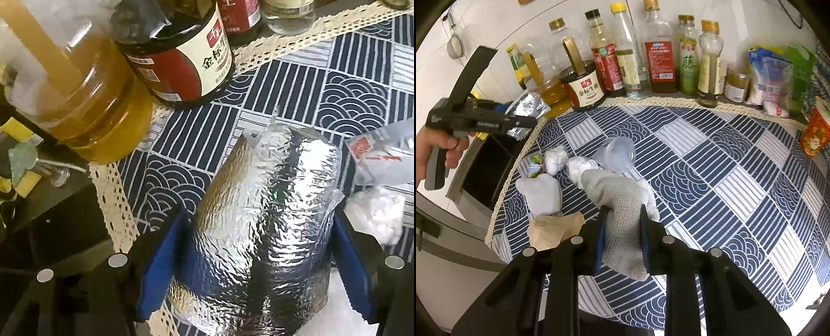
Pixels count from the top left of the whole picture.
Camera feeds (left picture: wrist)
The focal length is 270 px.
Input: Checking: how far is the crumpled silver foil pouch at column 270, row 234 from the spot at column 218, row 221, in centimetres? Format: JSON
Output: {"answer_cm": 1.8}
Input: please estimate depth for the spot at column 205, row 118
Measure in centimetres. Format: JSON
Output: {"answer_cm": 27.9}
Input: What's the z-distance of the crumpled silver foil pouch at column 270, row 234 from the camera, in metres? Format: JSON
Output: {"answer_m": 0.081}
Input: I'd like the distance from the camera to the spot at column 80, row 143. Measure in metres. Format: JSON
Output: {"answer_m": 0.246}
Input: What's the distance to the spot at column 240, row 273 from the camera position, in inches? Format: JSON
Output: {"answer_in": 3.3}
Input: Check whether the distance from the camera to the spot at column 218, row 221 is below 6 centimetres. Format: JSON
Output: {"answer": false}
